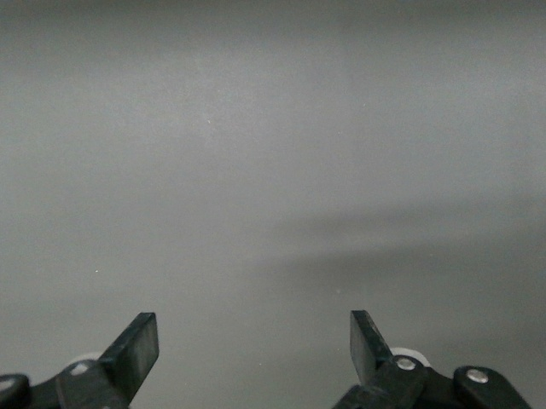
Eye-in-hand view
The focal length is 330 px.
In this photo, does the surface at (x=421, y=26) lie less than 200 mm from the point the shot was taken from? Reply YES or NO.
NO
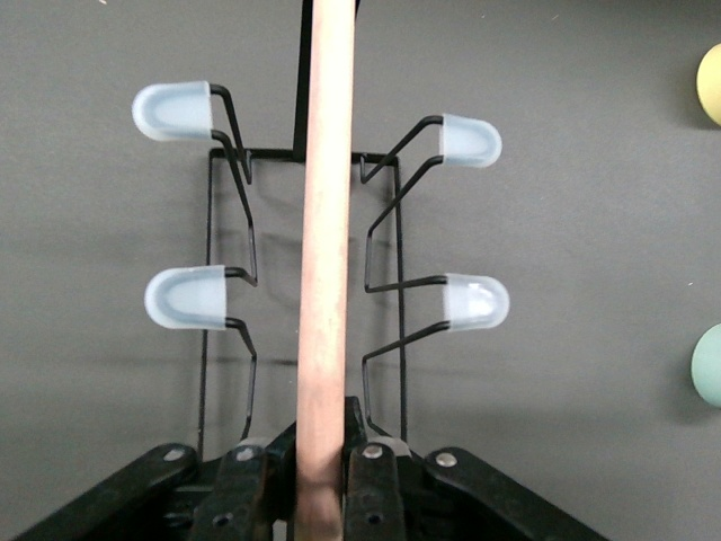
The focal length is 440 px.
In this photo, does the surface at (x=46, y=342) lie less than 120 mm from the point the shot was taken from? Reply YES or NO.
NO
